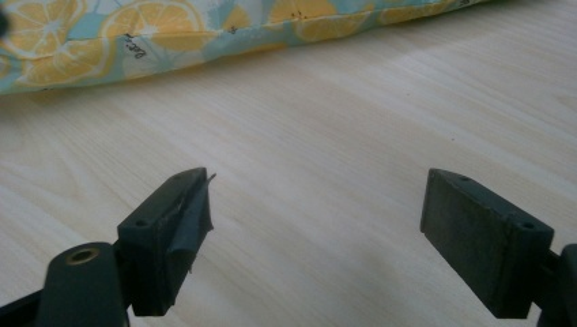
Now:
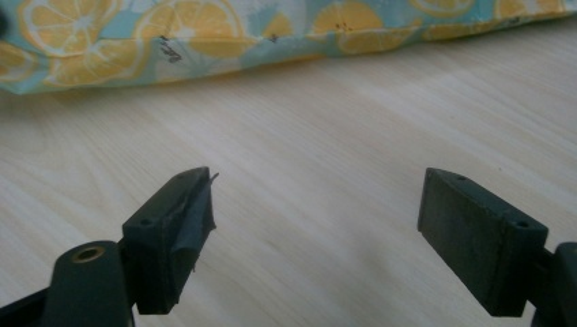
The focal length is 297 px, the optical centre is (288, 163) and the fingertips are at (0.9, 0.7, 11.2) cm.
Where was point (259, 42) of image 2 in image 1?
[219, 35]
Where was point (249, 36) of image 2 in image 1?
[209, 29]
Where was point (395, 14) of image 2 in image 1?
[348, 1]
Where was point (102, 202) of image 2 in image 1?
[78, 192]
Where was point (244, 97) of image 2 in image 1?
[209, 88]
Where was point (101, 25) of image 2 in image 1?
[68, 27]
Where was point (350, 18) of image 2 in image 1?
[304, 7]
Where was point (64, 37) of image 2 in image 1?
[35, 41]
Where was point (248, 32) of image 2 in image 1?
[208, 26]
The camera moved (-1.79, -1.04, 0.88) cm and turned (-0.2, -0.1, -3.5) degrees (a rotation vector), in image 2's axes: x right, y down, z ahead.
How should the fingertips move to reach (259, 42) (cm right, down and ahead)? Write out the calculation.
Same point in image 1: (219, 35)
Lens distortion: small
Corrected for the turn = (219, 35) rotated by (0.2, 0.1, 3.5) degrees = (227, 30)
Shift in x = 227 - 259 = -32 px
Pixels from centre = 227 - 288 = -61 px
Depth = (focal length * move right - pixels from centre * move ahead) / shift = (297 * (-1.79) - (-61) * 0.88) / (-32) = (-531.63 - (-53.68)) / (-32) = -477.95 / (-32) = 14.9 cm
Right of the camera = (x - centre x) * depth / focal length = (259 - 288) * 14.9 / 297 = -1.5 cm
Down from the camera = (y - centre y) * depth / focal length = (42 - 163) * 14.9 / 297 = -6.1 cm
From the fingertips = (right, down, depth) - fingertips = (-1.5, -6.1, 14.9) - (0.9, 0.7, 11.2) = (-2.4, -6.8, 3.7) cm
Would the fingertips close on that exact spot? no
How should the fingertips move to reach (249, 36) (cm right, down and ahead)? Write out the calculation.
Same point in image 1: (209, 29)
Lens distortion: small
Corrected for the turn = (209, 29) rotated by (0.2, 0.1, 3.5) degrees = (218, 23)
Shift in x = 218 - 249 = -31 px
Pixels from centre = 218 - 288 = -70 px
Depth = (focal length * move right - pixels from centre * move ahead) / shift = (297 * (-1.79) - (-70) * 0.88) / (-31) = (-531.63 - (-61.6)) / (-31) = -470.03 / (-31) = 15.2 cm
Right of the camera = (x - centre x) * depth / focal length = (249 - 288) * 15.2 / 297 = -2.0 cm
Down from the camera = (y - centre y) * depth / focal length = (36 - 163) * 15.2 / 297 = -6.5 cm
From the fingertips = (right, down, depth) - fingertips = (-2.0, -6.5, 15.2) - (0.9, 0.7, 11.2) = (-2.9, -7.2, 4.0) cm
Would the fingertips close on that exact spot? no
